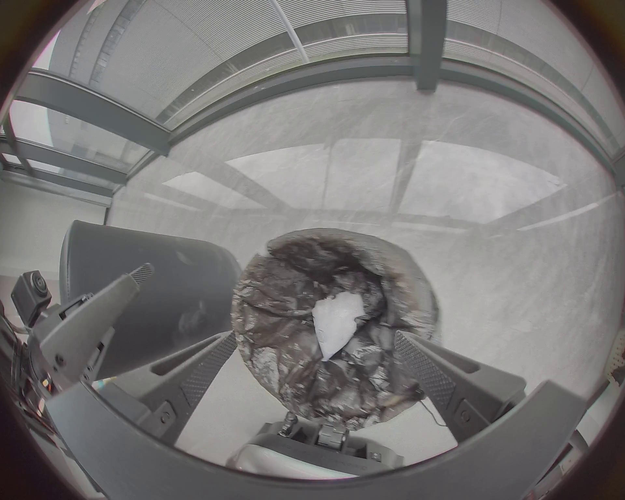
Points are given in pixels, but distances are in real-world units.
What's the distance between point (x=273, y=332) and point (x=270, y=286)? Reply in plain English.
~0.070 metres

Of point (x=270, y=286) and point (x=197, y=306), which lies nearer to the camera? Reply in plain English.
Point (x=270, y=286) is in front.

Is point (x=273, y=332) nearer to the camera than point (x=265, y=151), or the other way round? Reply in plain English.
Looks like point (x=273, y=332).

